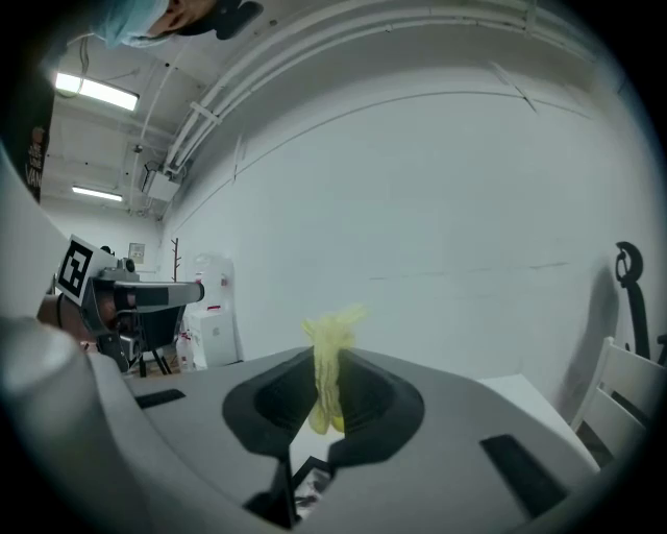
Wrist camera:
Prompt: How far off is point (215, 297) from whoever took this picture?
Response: Approximately 1063 mm.

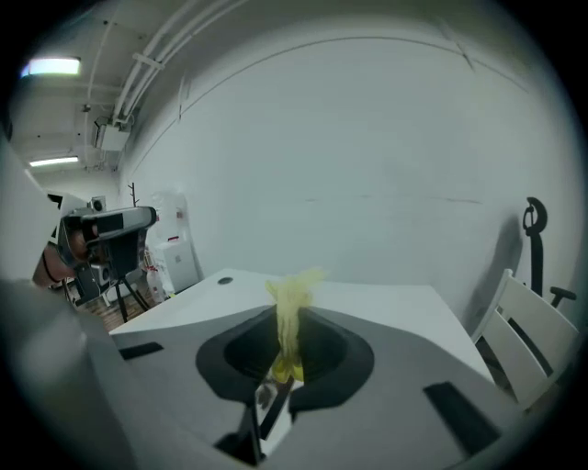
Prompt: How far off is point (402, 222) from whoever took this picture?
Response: Approximately 559 mm.

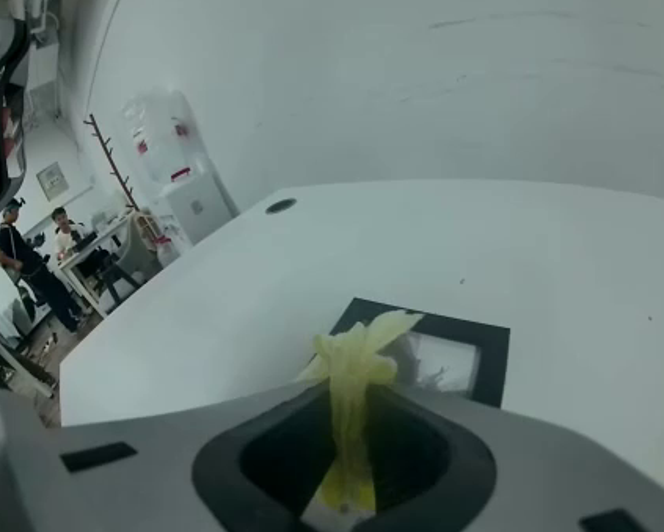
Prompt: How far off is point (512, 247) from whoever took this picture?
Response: Approximately 196 mm.

